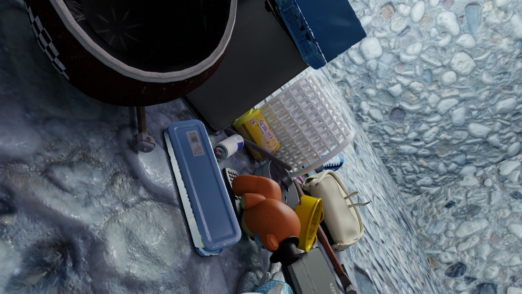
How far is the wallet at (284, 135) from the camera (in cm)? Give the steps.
Opposite edges: (283, 121), (286, 153)
Actual span ≈ 9.4 cm
Span in the image = √((286 − 283)² + (153 − 121)²) = 32 px
Focal length ≈ 370 px
Distance from the camera = focal length × actual span / span in the image = 370 × 9.4 / 32 = 108.7 cm
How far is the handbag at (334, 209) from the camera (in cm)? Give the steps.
Opposite edges: (319, 172), (355, 243)
Actual span ≈ 21.4 cm
Span in the image = √((355 − 319)² + (243 − 172)²) = 80 px
Distance from the camera = focal length × actual span / span in the image = 370 × 21.4 / 80 = 99.0 cm
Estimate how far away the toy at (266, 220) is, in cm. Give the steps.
Opposite edges: (239, 175), (293, 263)
Actual span ≈ 17.6 cm
Span in the image = √((293 − 239)² + (263 − 175)²) = 103 px
Distance from the camera = focal length × actual span / span in the image = 370 × 17.6 / 103 = 63.2 cm
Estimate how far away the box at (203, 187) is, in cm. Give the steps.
Opposite edges: (183, 120), (221, 251)
Actual span ≈ 20.8 cm
Span in the image = √((221 − 183)² + (251 − 120)²) = 136 px
Distance from the camera = focal length × actual span / span in the image = 370 × 20.8 / 136 = 56.6 cm
